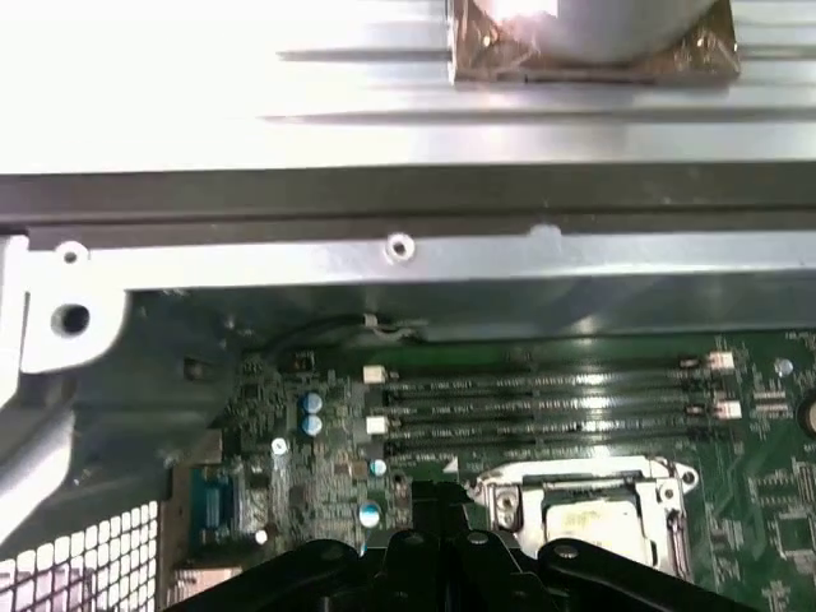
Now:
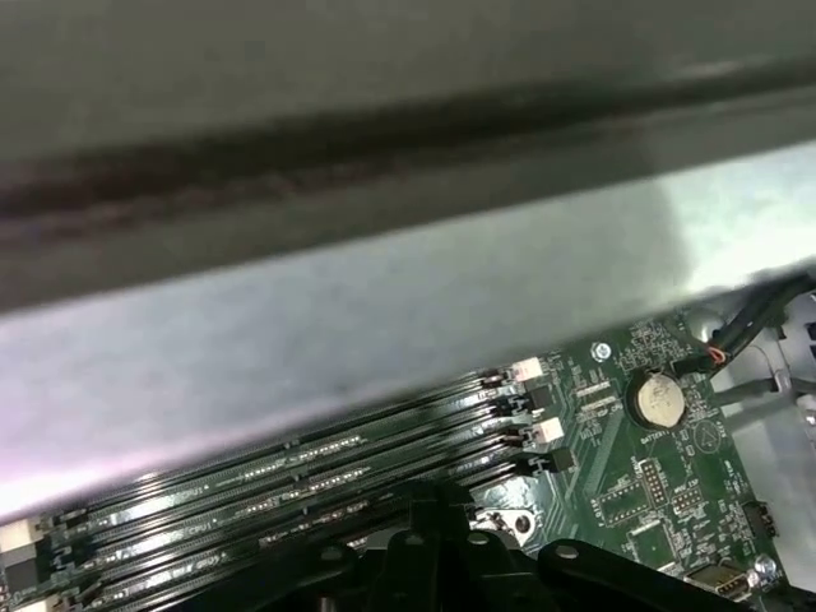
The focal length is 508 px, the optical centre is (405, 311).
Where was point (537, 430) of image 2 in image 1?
[720, 407]
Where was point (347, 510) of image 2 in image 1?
[561, 427]
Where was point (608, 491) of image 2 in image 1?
[765, 477]
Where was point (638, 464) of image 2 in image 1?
[796, 464]
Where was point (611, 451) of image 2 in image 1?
[774, 448]
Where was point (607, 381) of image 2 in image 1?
[783, 393]
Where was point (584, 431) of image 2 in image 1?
[754, 425]
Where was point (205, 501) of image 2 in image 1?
[469, 391]
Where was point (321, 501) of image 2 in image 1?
[544, 415]
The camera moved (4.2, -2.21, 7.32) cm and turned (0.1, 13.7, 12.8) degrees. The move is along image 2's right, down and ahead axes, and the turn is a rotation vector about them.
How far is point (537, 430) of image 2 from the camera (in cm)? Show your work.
In image 1: (720, 407)
Lens distortion: small
Corrected for the turn = (720, 407) rotated by (-0.1, -13.7, -12.8) degrees = (583, 346)
Shift in y = 346 - 430 = -84 px
Pixels from centre = 346 - 311 = 35 px
Depth = (focal length · move down - pixels from centre · move ahead) / shift = (508 · (-2.21) - 35 · 7.32) / (-84) = (-1122.68 - 256.2) / (-84) = -1378.88 / (-84) = 16.4 cm
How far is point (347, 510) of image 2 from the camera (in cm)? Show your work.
In image 1: (561, 427)
Lens distortion: small
Corrected for the turn = (561, 427) rotated by (-0.1, -13.7, -12.8) degrees = (456, 400)
Shift in y = 400 - 510 = -110 px
Pixels from centre = 400 - 311 = 89 px
Depth = (focal length · move down - pixels from centre · move ahead) / shift = (508 · (-2.21) - 89 · 7.32) / (-110) = (-1122.68 - 651.48) / (-110) = -1774.16 / (-110) = 16.1 cm
